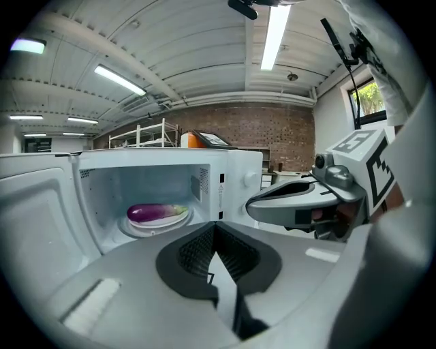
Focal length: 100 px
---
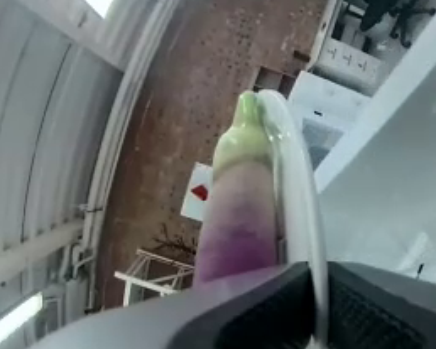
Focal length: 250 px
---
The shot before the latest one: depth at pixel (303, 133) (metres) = 2.1
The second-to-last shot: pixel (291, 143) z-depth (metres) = 2.3
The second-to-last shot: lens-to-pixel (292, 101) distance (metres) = 1.9
